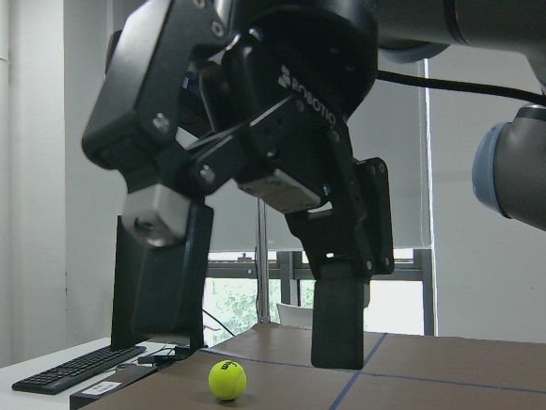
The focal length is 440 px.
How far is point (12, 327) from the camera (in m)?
2.391
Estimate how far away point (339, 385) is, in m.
0.841
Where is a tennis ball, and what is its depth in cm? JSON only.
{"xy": [227, 380], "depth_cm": 76.1}
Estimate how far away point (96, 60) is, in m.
2.575
